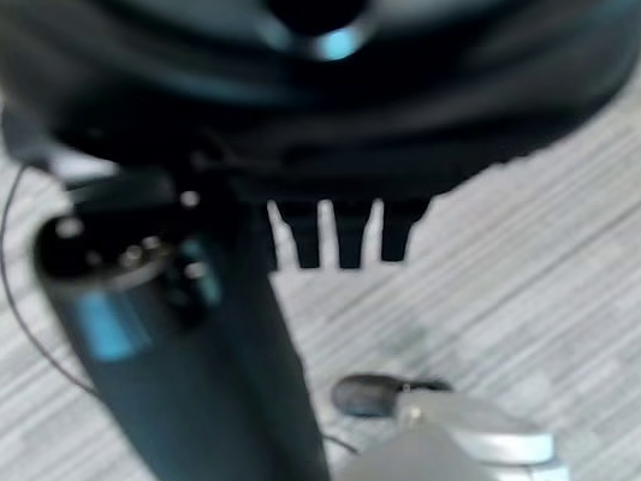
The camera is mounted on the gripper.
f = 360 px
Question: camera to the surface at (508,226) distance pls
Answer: ~59.6 cm

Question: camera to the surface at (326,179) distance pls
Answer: ~6.3 cm

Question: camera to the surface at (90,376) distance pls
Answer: ~5.6 cm

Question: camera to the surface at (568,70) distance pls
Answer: ~5.0 cm

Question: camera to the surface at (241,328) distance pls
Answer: ~6.2 cm

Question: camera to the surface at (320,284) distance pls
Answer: ~60.9 cm

